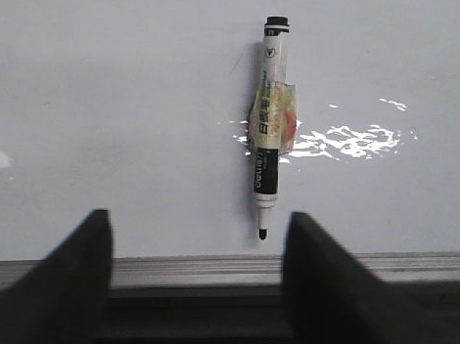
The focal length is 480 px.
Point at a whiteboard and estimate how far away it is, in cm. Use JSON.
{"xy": [73, 39], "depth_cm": 31.5}
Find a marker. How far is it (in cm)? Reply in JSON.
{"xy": [267, 142], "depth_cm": 28.9}
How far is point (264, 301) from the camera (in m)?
0.32
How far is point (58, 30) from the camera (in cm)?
31.5
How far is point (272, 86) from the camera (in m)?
0.29
